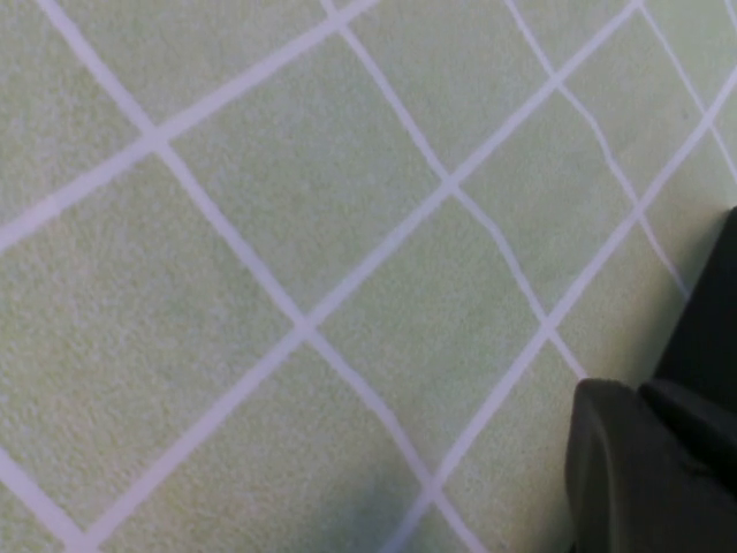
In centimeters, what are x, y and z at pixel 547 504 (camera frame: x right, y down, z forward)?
(3.8, 4.5, 14.4)

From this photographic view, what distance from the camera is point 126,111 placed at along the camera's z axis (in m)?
0.110

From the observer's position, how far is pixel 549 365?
0.151m

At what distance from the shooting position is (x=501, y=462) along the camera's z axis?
0.456 ft

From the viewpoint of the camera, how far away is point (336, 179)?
0.425ft

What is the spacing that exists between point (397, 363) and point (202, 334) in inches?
1.47

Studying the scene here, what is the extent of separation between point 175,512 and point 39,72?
68mm

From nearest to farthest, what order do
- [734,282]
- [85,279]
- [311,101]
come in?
[85,279] < [311,101] < [734,282]

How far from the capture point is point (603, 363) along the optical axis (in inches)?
6.35

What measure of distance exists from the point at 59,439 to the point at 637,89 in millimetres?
163

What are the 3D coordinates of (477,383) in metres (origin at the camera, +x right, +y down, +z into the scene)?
(0.023, 0.019, 0.139)

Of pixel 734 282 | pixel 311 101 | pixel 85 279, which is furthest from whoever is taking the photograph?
pixel 734 282

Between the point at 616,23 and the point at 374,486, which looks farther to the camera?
the point at 616,23

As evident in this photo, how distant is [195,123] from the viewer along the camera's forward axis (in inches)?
4.58

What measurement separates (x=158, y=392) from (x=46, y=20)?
0.193 feet

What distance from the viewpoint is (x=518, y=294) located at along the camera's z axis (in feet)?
0.490

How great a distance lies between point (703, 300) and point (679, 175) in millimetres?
35

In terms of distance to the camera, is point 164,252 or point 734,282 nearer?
point 164,252

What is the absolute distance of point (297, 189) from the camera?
12.4 centimetres

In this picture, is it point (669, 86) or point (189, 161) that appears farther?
point (669, 86)

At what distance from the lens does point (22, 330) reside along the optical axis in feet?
0.317

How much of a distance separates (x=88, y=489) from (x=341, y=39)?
9.2 cm

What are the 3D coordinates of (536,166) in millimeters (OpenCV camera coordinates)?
(39, -27, 159)
